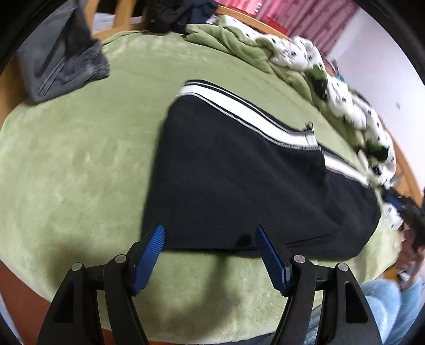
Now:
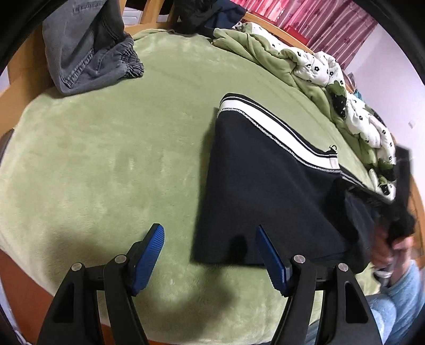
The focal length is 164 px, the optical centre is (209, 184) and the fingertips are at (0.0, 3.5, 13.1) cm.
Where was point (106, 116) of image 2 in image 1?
[71, 117]
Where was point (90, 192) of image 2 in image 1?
[50, 185]
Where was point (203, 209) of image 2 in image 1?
[151, 194]
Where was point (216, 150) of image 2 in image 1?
[166, 134]
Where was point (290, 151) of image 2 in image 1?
[258, 131]
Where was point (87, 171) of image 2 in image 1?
[49, 167]
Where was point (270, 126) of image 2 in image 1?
[232, 107]
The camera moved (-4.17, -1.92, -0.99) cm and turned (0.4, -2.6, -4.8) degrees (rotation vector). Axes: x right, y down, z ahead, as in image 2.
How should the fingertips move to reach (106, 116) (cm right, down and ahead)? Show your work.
Match in image 1: (71, 117)
Lens distortion: too large to triangulate
Estimated depth ≈ 16.7 cm
Right of the camera ≈ -13.3 cm
Down from the camera ≈ -8.7 cm
From the fingertips = (right, down, depth) − fingertips = (-13.3, -8.7, 16.7) − (0.0, 3.5, 13.1) = (-13.3, -12.2, 3.6) cm
Is that point where the fingertips would close? no
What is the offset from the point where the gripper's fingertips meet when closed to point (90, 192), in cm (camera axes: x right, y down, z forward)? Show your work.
Match in image 1: (50, 185)
Lens distortion: too large to triangulate
Estimated depth ≈ 12.0 cm
Right of the camera ≈ -10.9 cm
Down from the camera ≈ 0.8 cm
From the fingertips = (right, down, depth) − fingertips = (-10.9, 0.8, 12.0) − (0.0, 3.5, 13.1) = (-10.9, -2.7, -1.1) cm
Is that point where the fingertips would close? no
